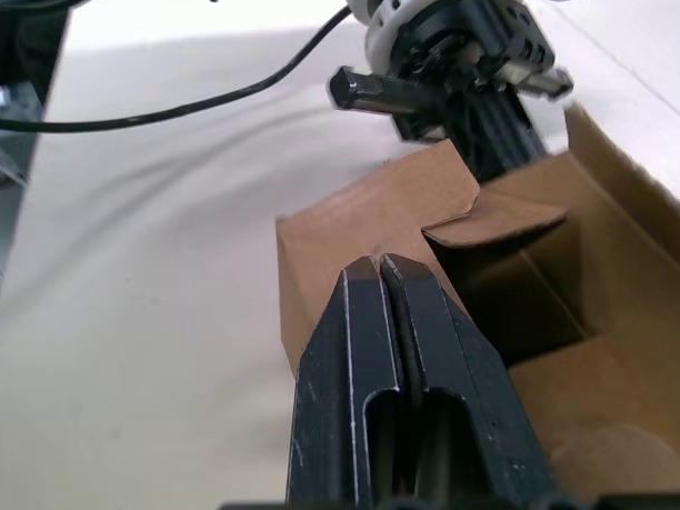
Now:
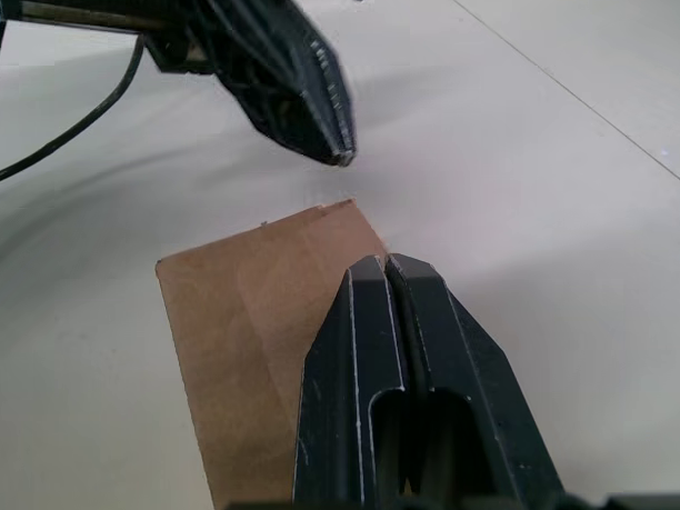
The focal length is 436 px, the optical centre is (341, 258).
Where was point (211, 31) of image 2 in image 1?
moved
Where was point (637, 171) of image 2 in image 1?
out of view
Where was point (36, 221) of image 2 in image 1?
[107, 179]
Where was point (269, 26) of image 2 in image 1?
moved
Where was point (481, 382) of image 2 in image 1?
on the gripper
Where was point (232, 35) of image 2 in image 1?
moved
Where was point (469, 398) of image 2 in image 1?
on the gripper
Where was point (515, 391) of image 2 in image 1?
on the gripper
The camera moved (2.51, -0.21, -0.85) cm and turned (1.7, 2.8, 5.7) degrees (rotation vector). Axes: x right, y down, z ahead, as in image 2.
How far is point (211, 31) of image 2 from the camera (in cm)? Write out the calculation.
Match in image 1: it moved, so can't triangulate
Depth by eye ≈ 12.1 cm
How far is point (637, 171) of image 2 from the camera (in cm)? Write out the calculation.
Match in image 1: out of view, so can't triangulate
Depth by eye ≈ 23.4 cm
